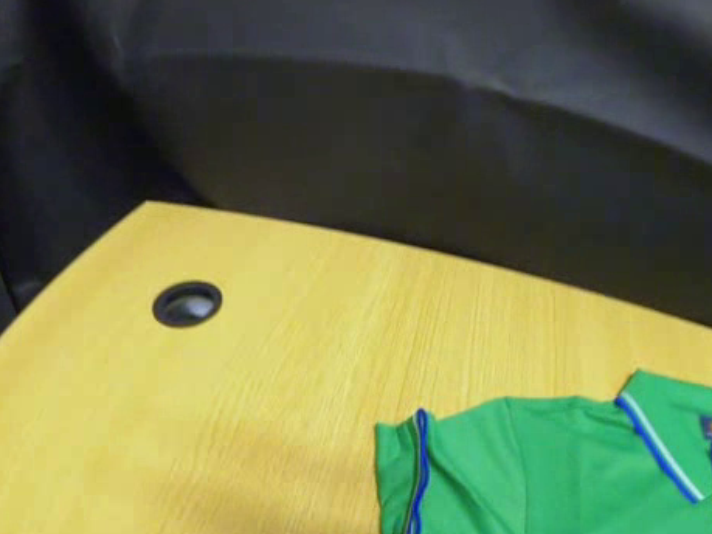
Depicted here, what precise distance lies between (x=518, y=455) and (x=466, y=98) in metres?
0.304

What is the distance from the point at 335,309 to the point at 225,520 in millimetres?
199

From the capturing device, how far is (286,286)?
0.400 m

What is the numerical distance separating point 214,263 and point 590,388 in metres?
0.328

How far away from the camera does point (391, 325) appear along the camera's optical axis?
37.0cm

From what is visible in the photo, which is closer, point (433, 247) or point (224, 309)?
point (224, 309)

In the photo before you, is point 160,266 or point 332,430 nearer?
point 332,430

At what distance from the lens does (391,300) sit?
1.300 ft

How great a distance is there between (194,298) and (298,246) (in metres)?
0.114

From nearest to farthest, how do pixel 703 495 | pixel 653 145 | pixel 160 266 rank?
1. pixel 703 495
2. pixel 653 145
3. pixel 160 266

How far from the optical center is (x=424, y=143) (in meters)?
0.404

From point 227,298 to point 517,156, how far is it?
0.260m

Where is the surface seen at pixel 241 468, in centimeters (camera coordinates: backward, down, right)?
(-25.0, 11.9, -6.9)

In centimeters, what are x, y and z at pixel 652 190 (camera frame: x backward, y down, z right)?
(-36.0, -8.6, 23.6)

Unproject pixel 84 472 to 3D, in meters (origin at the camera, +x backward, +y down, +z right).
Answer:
(-0.235, 0.114, -0.167)

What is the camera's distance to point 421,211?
44.3cm

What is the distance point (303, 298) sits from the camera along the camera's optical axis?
15.31 inches

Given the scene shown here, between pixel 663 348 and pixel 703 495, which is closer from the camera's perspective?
pixel 703 495

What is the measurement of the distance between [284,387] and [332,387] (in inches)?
1.23

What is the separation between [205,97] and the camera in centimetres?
42.5

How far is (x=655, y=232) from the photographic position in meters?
0.379

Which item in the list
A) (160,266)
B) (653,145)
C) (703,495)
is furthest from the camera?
(160,266)

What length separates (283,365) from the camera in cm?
32.5
